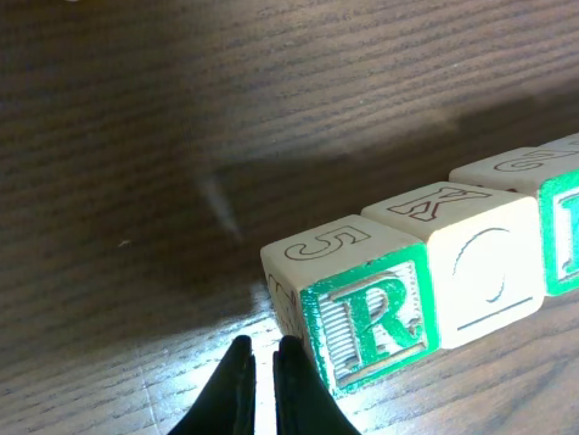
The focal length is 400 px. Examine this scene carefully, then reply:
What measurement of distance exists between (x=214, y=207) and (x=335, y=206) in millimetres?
33

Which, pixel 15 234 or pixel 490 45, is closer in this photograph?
pixel 15 234

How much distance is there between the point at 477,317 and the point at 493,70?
72 mm

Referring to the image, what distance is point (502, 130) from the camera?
0.12 metres

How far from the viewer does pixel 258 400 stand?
113 mm

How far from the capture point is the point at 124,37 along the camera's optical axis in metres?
0.08

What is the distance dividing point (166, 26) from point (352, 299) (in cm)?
7.2

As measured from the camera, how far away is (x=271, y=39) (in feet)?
0.31

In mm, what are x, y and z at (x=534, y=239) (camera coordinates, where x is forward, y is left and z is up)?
(93, -56, -5)

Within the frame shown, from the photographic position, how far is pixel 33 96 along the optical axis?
81 mm

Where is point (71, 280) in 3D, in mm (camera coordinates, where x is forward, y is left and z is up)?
(90, 52, -15)

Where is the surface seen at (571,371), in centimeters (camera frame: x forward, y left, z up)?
(15.6, -10.6, -5.8)

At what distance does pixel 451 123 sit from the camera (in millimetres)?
117

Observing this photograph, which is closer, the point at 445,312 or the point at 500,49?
the point at 445,312

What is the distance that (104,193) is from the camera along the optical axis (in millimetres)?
89

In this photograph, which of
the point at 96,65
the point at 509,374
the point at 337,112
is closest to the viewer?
the point at 96,65

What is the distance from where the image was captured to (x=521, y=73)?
12.2cm

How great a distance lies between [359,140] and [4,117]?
84 millimetres

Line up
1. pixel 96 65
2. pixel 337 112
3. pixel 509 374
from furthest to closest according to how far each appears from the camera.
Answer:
pixel 509 374 > pixel 337 112 > pixel 96 65

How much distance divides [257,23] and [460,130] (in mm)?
66

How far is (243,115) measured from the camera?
3.80 inches

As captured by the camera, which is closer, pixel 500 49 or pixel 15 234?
pixel 15 234

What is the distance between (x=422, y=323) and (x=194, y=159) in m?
0.06
